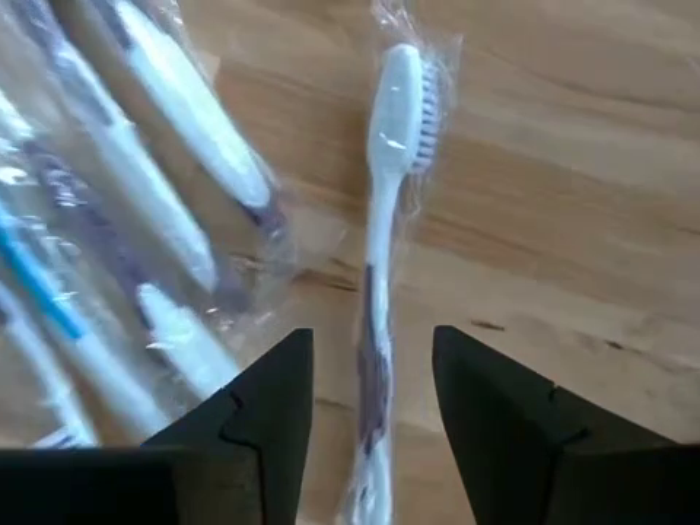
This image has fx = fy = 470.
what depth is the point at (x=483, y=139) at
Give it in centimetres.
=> 12.6 centimetres, roughly.
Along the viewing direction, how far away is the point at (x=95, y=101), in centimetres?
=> Looks like 12.2 centimetres.
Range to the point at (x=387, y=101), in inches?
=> 4.8 inches.
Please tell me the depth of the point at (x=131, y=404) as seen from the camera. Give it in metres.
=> Maybe 0.134 metres.
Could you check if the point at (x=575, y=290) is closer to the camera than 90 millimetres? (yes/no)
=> no
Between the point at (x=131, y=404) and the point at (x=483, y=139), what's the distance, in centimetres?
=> Roughly 12.4 centimetres.
